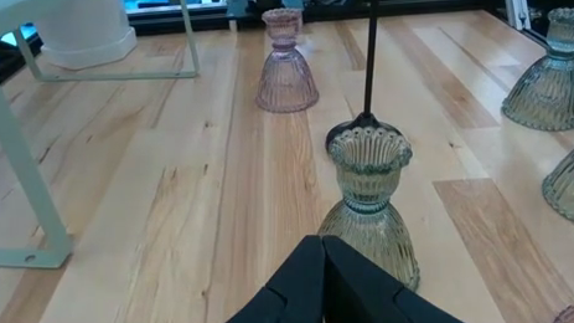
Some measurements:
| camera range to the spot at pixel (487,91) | 44.5 centimeters |
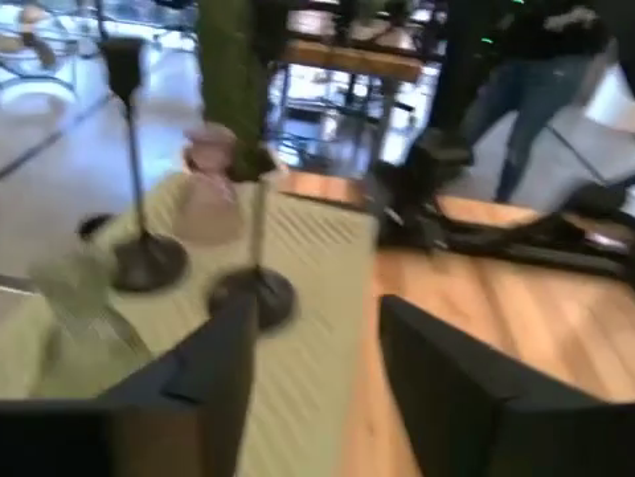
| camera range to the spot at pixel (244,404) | 8.9 centimeters |
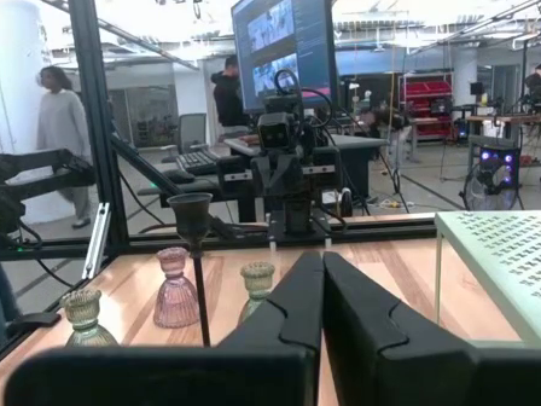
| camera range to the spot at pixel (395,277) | 60.2 centimeters |
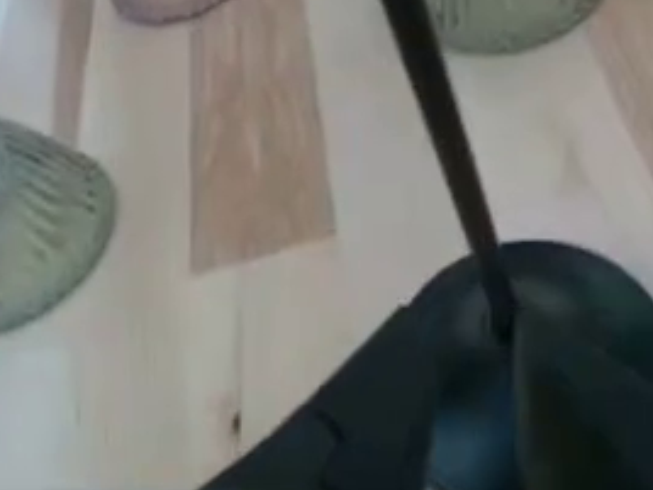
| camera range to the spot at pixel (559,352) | 8.5 centimeters |
